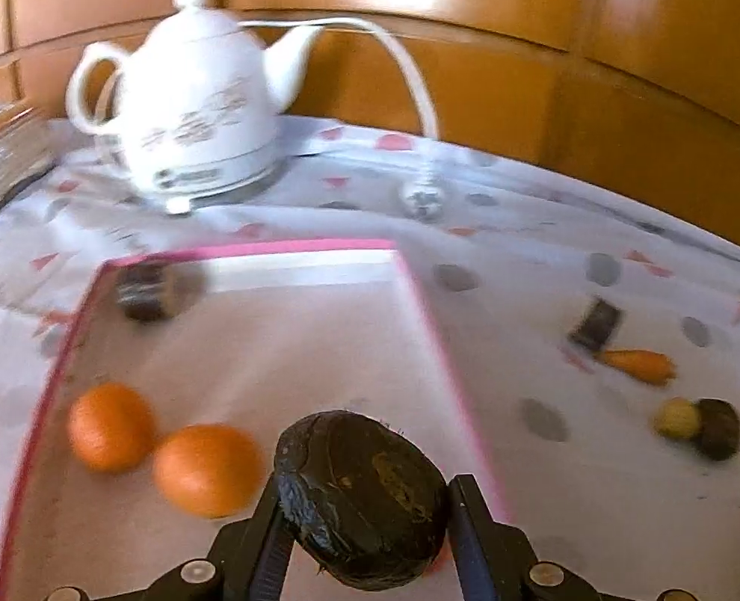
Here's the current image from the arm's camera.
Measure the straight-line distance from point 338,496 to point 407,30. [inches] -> About 18.2 inches.
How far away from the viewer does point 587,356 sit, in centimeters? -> About 26.9 centimeters.
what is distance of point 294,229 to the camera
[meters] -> About 0.333 meters.
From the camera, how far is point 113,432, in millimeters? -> About 156 millimeters.
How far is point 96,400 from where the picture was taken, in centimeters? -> About 16.0 centimeters.
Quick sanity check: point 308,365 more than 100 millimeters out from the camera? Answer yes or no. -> Yes.
